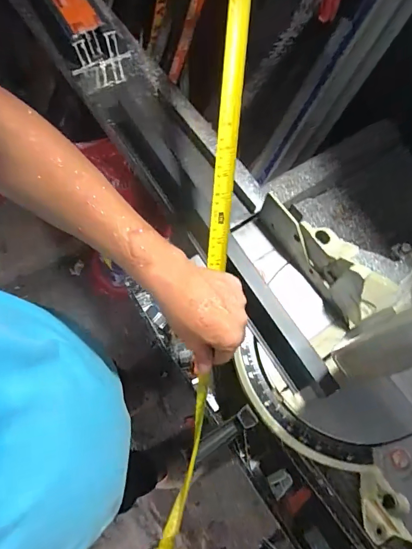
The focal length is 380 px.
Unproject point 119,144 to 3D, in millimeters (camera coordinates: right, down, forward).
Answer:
(-145, -217, 627)

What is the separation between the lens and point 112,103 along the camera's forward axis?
683 millimetres

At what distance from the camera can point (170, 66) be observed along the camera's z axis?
3.025ft

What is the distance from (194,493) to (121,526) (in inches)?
10.57

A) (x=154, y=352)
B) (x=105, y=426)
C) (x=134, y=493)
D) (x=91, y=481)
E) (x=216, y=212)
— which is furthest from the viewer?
(x=154, y=352)

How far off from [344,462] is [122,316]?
3.723 feet

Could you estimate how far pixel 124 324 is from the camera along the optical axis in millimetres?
1487

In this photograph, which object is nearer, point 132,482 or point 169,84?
point 169,84

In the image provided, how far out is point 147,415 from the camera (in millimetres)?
1291

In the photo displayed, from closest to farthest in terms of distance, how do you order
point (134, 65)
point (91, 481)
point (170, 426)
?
point (91, 481), point (134, 65), point (170, 426)

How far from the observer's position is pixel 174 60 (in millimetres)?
874

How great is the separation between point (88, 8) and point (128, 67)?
10.7 centimetres

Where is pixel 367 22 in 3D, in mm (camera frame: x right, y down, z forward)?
(261, -409, 610)

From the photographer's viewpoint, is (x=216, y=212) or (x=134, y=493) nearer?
(x=216, y=212)

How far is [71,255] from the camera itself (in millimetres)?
1479

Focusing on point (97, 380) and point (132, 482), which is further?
point (132, 482)

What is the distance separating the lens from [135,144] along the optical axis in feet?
2.004

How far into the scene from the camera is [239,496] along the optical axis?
4.008 feet

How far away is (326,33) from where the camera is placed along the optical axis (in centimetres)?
69.3

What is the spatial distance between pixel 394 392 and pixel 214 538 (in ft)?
3.150

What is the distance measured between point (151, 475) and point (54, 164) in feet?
3.670

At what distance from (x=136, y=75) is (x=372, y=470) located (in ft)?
2.438

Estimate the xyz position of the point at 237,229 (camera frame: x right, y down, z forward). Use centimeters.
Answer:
(4.9, -7.0, 58.8)
